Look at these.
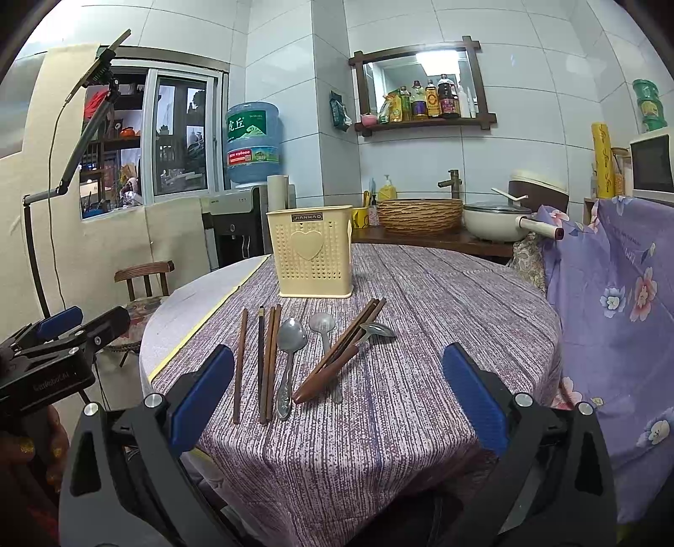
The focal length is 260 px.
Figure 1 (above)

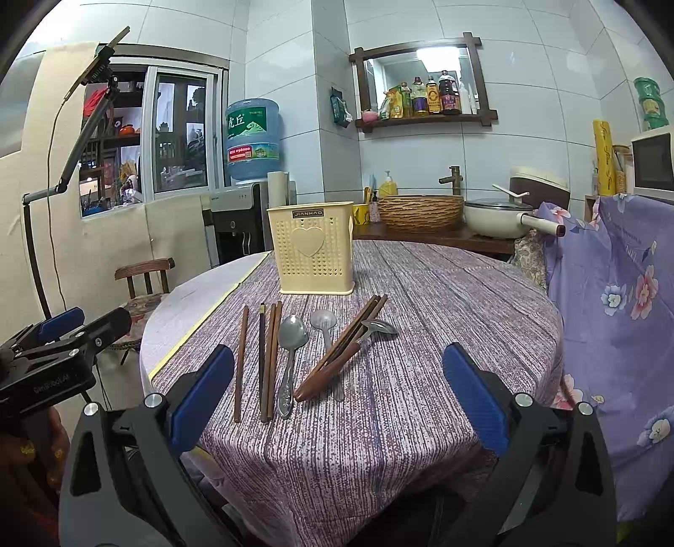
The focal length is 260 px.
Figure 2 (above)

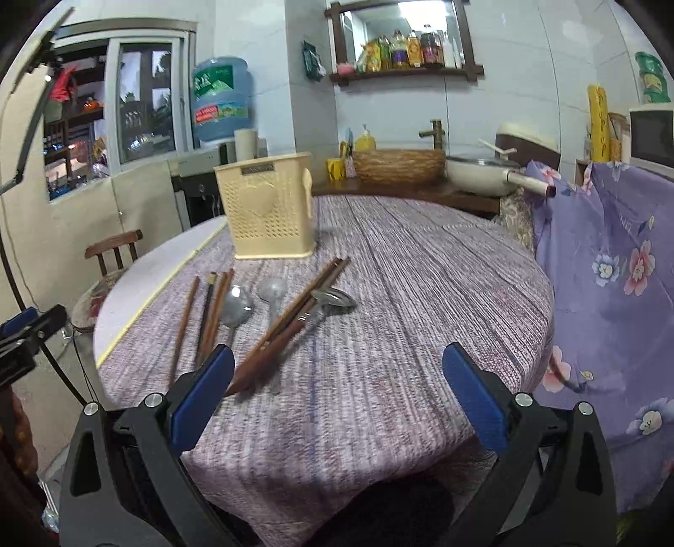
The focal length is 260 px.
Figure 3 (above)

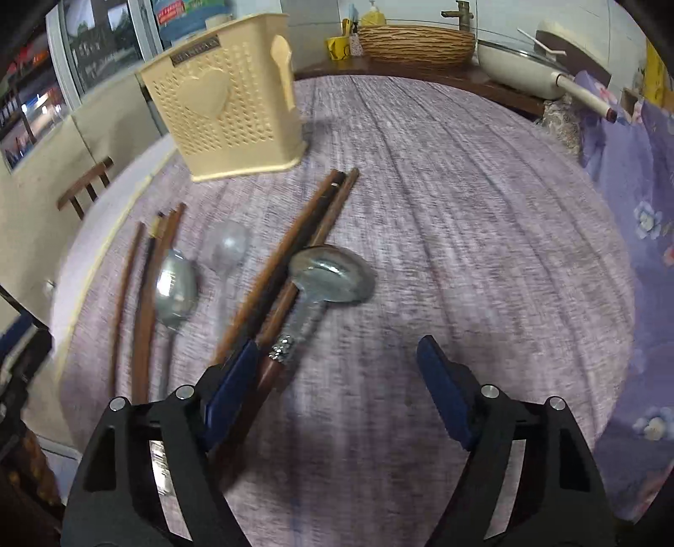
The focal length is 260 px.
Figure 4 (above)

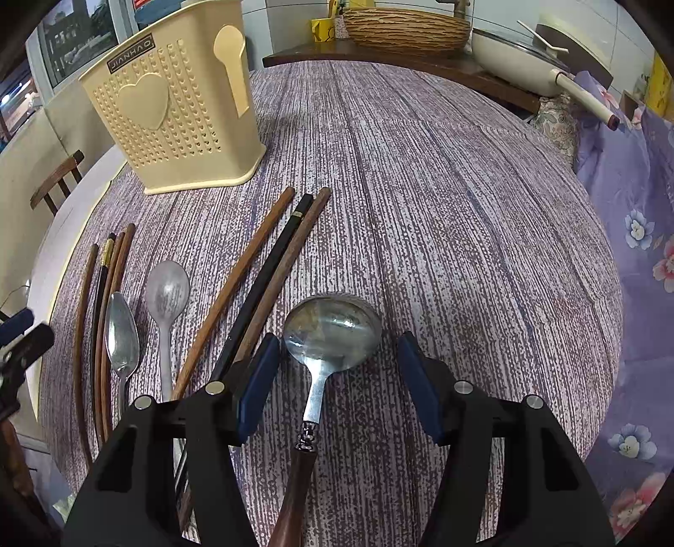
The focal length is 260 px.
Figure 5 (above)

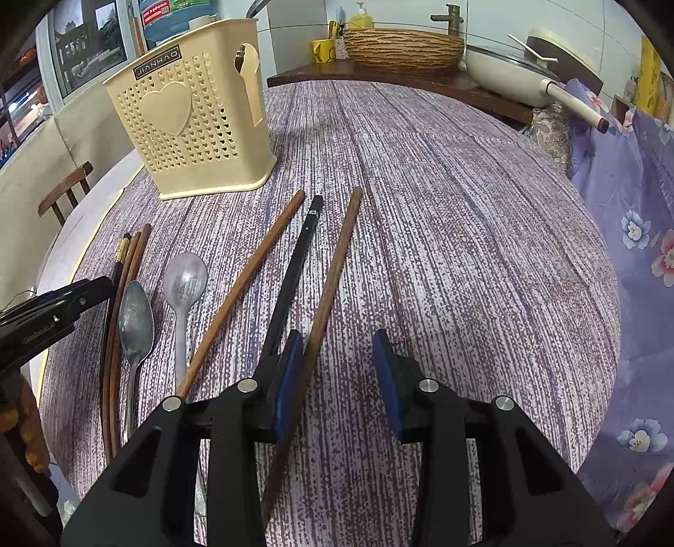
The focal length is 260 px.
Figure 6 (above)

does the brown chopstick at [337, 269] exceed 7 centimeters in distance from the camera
yes
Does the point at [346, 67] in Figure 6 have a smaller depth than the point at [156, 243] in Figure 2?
yes
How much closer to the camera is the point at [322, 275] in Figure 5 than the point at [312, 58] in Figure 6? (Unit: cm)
62.8
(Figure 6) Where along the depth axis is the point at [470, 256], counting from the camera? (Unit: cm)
15.8
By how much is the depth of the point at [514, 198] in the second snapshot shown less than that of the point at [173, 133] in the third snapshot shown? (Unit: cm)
16.9
